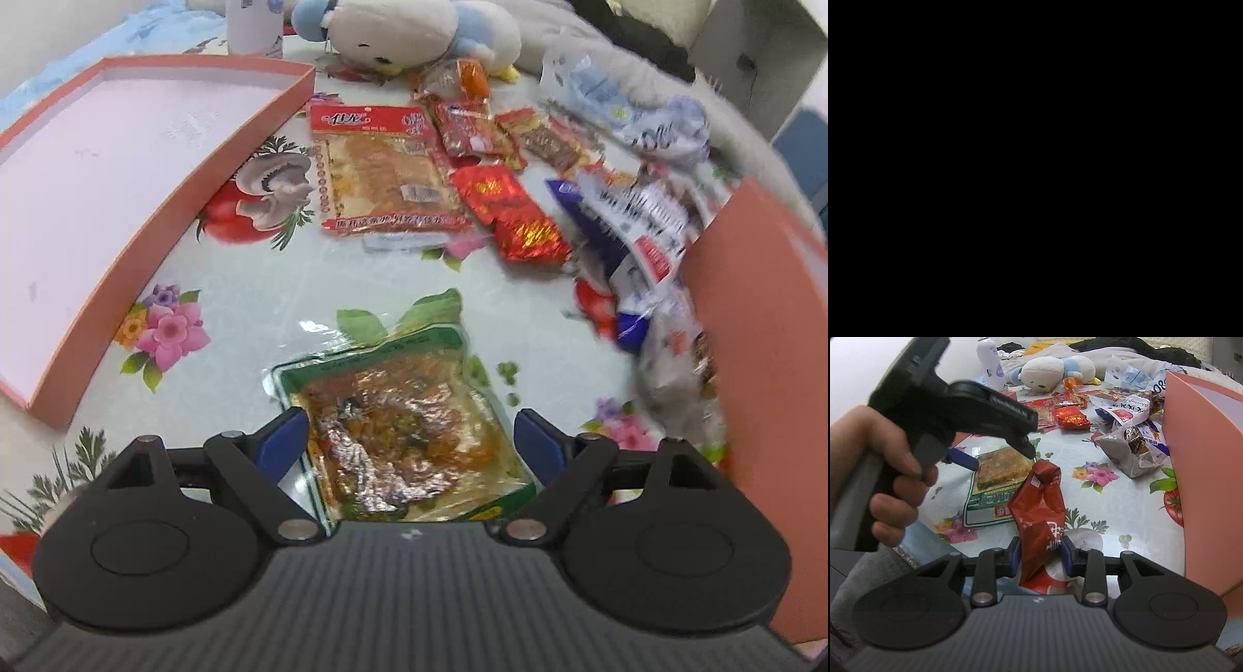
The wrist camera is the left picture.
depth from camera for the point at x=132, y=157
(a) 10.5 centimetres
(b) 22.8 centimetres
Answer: b
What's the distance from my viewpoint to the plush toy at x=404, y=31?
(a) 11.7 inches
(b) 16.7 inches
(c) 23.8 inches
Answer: a
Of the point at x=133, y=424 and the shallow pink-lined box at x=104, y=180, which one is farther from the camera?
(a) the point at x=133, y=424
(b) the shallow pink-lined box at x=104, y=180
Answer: b
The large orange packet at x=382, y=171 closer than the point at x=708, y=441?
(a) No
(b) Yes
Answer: a
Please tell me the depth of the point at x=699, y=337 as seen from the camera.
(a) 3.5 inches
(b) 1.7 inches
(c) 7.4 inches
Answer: c
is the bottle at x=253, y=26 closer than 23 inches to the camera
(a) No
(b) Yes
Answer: b
